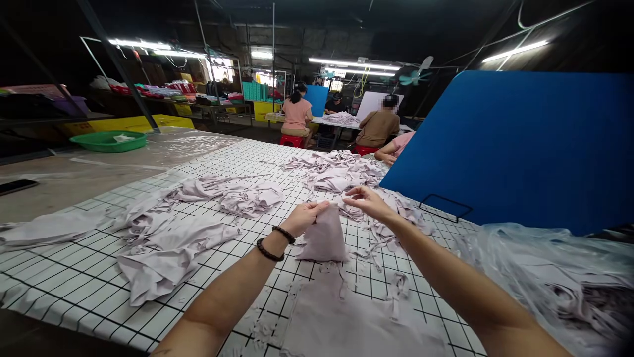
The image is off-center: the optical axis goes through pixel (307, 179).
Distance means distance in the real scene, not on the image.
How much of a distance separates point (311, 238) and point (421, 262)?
22.3 centimetres

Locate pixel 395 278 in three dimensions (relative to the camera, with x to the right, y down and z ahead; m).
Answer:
(0.233, 0.347, 0.412)

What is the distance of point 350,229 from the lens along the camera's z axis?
55.2 centimetres

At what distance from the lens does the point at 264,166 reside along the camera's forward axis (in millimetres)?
910

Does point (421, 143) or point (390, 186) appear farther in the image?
point (390, 186)

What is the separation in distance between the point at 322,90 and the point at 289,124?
83.4 centimetres

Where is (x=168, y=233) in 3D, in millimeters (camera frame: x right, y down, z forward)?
(-400, 207, 449)

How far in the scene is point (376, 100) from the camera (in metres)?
2.03

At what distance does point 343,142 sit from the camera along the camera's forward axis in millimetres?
3535

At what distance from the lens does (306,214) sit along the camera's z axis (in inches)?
12.93

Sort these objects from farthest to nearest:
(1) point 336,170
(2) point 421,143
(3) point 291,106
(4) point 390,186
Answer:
(3) point 291,106
(1) point 336,170
(4) point 390,186
(2) point 421,143

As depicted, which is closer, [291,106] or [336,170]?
[336,170]

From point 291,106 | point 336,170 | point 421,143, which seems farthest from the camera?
point 291,106

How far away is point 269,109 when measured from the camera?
14.173 feet

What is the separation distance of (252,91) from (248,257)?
549.1cm

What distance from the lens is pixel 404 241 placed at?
1.022 feet

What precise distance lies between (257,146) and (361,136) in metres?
1.58

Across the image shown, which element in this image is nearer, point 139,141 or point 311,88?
point 139,141

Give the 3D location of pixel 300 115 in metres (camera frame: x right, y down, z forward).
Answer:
(-0.093, -1.138, 2.082)

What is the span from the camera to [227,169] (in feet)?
2.75

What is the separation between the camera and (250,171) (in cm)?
83.4

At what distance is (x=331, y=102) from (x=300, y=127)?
189.7cm

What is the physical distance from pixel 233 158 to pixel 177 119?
4.503ft
